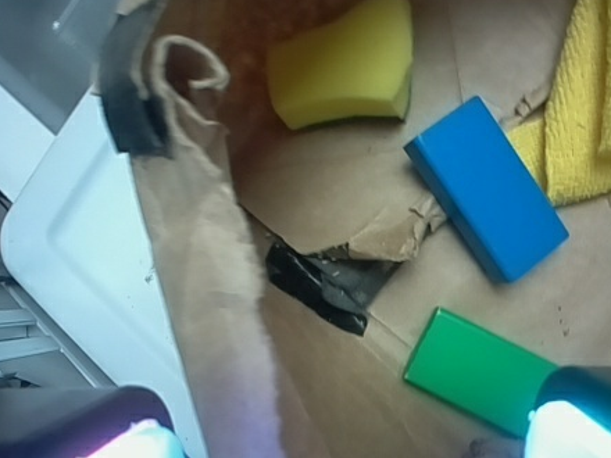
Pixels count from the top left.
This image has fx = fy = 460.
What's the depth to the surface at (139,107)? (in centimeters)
around 7.0 cm
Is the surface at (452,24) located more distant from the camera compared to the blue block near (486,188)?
yes
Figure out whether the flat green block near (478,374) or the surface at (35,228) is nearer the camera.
the flat green block near (478,374)
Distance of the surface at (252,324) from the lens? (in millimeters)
around 66 mm
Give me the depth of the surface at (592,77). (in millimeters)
around 151 mm
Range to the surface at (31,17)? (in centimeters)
around 32.7 cm
